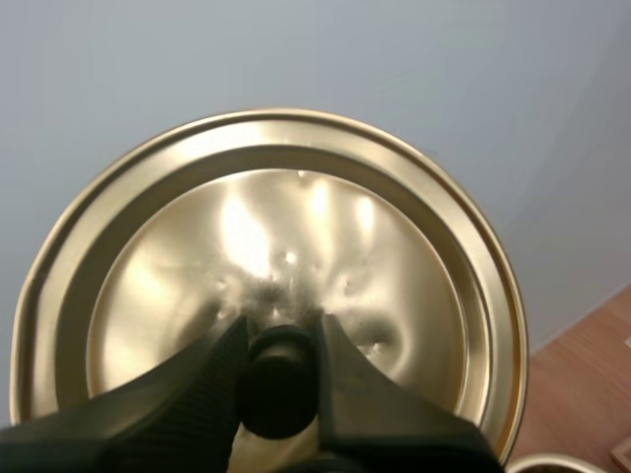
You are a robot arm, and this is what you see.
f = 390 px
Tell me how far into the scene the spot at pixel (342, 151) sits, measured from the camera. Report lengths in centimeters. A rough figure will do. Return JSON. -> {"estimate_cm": 14}
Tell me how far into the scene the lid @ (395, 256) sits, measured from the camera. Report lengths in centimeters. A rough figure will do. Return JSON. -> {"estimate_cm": 15}
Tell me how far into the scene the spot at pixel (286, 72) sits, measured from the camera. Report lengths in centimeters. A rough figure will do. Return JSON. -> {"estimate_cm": 27}
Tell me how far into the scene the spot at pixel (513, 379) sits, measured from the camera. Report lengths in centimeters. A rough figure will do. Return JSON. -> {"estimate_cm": 14}
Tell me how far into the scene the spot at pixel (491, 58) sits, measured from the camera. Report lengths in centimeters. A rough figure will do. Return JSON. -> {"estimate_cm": 30}
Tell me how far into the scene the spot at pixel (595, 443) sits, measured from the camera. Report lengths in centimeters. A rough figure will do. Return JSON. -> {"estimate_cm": 50}
